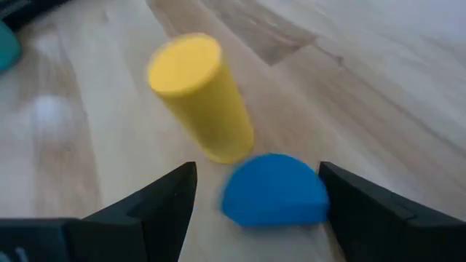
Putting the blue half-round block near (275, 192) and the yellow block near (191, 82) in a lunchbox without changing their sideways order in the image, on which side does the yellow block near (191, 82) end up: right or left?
left
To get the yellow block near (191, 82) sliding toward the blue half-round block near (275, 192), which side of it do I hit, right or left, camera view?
left
